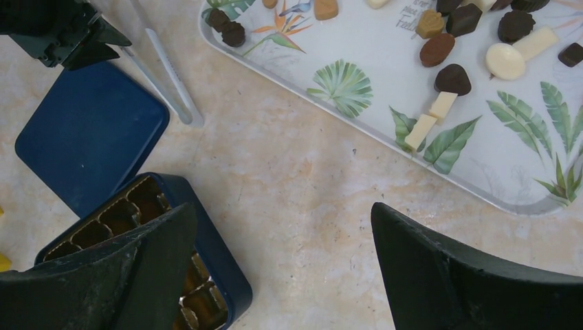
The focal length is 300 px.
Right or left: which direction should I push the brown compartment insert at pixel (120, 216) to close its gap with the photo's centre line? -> Right
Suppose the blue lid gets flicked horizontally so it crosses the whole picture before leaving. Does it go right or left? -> Right
